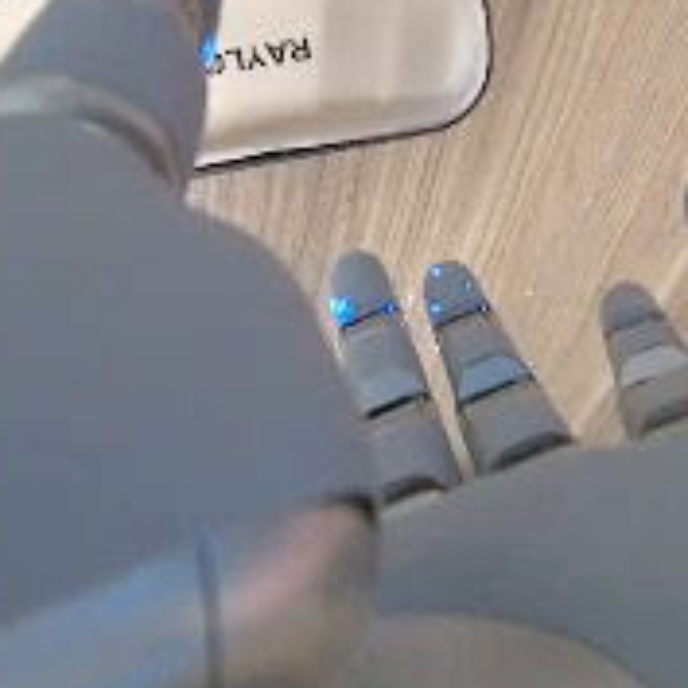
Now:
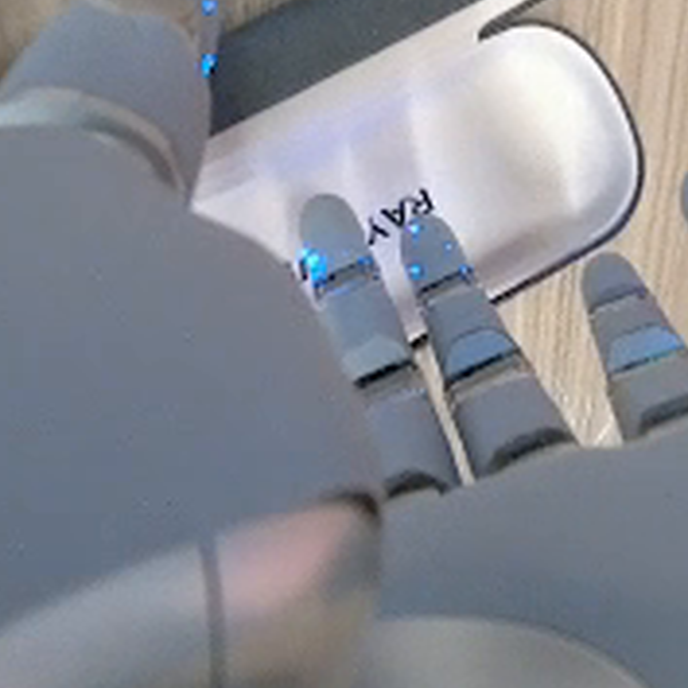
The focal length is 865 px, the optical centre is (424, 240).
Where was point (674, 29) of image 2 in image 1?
out of view
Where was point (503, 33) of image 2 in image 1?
out of view
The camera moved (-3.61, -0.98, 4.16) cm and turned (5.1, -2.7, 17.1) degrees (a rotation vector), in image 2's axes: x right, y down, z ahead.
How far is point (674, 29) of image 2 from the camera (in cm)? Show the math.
In image 1: out of view, so can't triangulate
Estimated depth ≈ 26.9 cm
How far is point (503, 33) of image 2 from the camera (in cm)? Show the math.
In image 1: out of view, so can't triangulate
Estimated depth ≈ 22.8 cm
